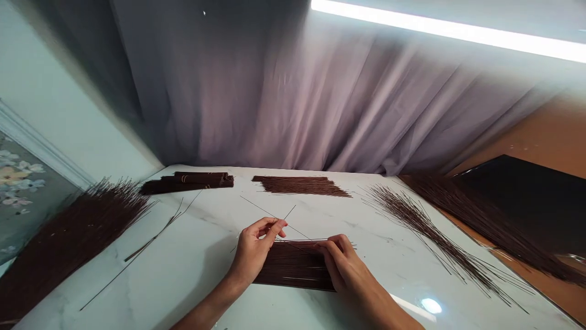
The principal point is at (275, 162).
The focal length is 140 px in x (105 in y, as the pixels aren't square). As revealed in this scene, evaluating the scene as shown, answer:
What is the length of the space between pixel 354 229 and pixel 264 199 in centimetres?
27.0

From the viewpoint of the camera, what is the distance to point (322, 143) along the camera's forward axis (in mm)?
542

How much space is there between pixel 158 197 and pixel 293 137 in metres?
0.531

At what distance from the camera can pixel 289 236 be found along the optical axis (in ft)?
1.126

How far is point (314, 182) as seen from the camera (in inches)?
21.87

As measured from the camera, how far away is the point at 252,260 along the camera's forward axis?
0.746 feet

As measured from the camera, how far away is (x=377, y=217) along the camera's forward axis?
0.408 m

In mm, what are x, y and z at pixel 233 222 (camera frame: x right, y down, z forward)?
(-115, 216, 387)

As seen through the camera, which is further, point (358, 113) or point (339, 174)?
point (339, 174)

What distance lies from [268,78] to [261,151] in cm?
30.9

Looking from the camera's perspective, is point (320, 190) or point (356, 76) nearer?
point (356, 76)

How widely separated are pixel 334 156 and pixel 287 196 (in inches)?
12.63

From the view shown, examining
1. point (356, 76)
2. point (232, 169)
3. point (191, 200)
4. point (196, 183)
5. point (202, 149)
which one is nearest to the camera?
point (356, 76)

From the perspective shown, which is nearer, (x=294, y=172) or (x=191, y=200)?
(x=191, y=200)

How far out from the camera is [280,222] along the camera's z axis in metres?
0.285

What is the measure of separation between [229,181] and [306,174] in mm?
313

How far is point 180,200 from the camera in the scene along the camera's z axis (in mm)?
456

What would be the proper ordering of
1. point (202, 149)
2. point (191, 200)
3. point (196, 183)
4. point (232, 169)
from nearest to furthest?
1. point (191, 200)
2. point (196, 183)
3. point (202, 149)
4. point (232, 169)

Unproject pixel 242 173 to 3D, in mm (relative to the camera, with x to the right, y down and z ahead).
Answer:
(-144, 67, 617)

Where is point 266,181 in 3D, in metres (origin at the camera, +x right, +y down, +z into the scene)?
(-0.034, 0.103, 0.560)

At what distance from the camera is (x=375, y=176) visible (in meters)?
0.612

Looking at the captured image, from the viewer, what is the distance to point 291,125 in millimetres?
485

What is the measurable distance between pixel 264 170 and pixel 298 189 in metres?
0.201
